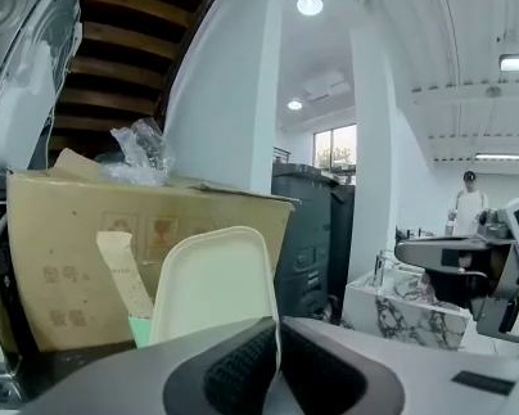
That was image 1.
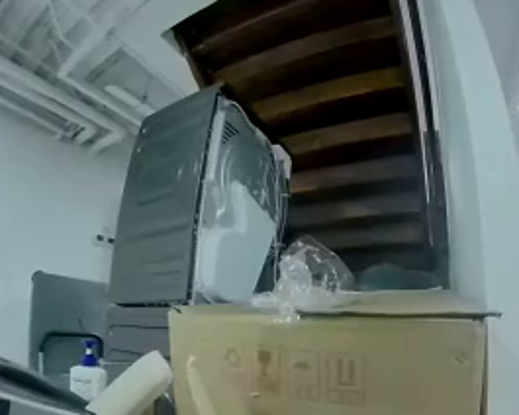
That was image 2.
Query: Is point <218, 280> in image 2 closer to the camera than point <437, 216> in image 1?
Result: Yep.
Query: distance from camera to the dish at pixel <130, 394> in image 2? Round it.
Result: Approximately 0.21 m.
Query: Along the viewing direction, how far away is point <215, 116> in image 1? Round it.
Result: Approximately 0.95 m.
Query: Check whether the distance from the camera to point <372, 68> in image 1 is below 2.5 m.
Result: Yep.
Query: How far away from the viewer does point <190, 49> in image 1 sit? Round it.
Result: Approximately 1.60 m.
